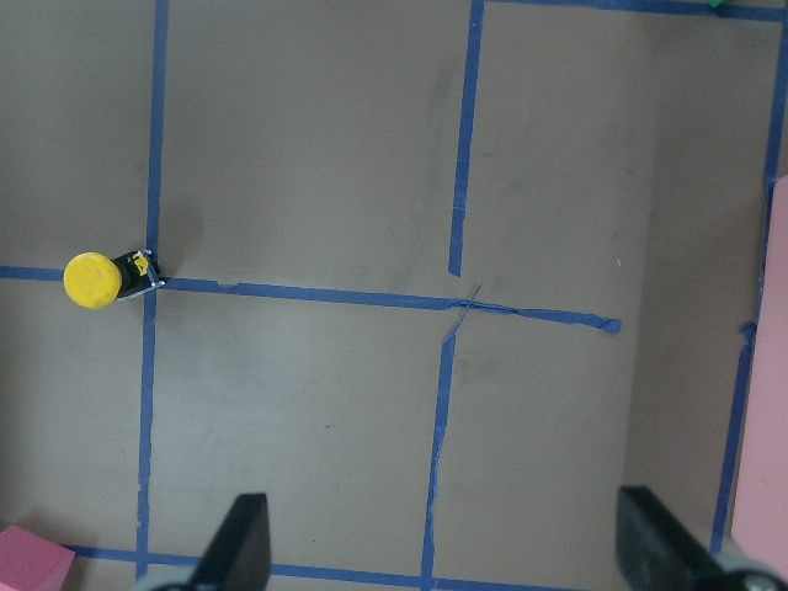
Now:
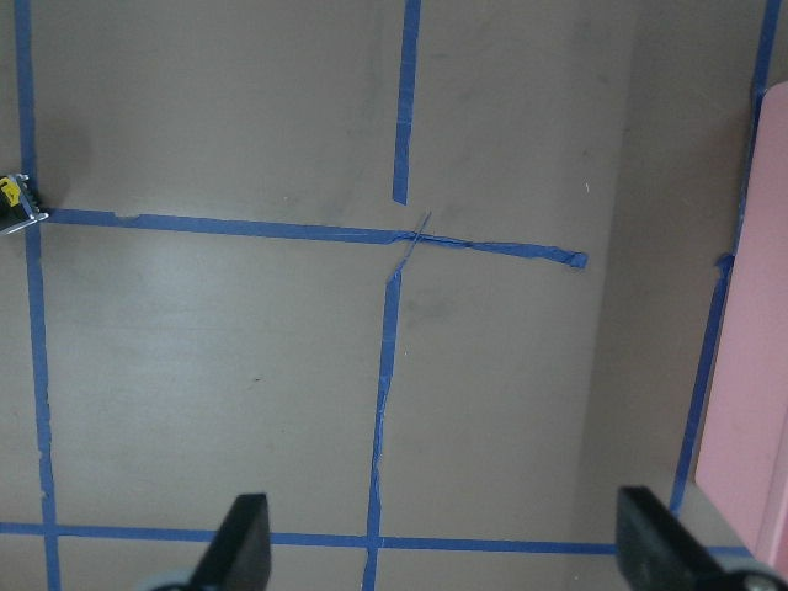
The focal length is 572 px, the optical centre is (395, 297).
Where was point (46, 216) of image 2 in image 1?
[162, 283]
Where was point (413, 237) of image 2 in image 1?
[465, 304]
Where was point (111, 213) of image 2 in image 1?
[215, 282]
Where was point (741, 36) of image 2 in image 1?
[751, 134]
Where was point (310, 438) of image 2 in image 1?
[373, 482]
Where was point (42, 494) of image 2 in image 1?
[138, 524]
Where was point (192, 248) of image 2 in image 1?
[279, 311]
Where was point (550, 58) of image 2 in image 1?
[584, 155]
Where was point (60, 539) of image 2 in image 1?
[150, 567]
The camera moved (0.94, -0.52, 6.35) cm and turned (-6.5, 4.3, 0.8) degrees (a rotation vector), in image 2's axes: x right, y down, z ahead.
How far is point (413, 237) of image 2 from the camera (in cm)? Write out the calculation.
In image 1: (465, 304)
Lens distortion: small
Without the rotation = (465, 304) rotated by (6.5, -4.3, -0.8) degrees = (422, 238)
Parallax in x = 422 - 413 = 9 px, too small to triangulate
Estimated depth ≈ 39.4 cm
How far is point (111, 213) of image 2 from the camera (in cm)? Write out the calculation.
In image 1: (215, 282)
Lens distortion: small
Without the rotation = (215, 282) rotated by (6.5, -4.3, -0.8) degrees = (164, 218)
Parallax in x = 164 - 111 = 53 px
Pixels from centre = 164 - 395 = -231 px
Depth = (focal length * move right - pixels from centre * move ahead) / parallax = (572 * 0.94 - (-231) * 6.35) / 53 = (537.68 - (-1466.85)) / 53 = 2004.53 / 53 = 37.8 cm
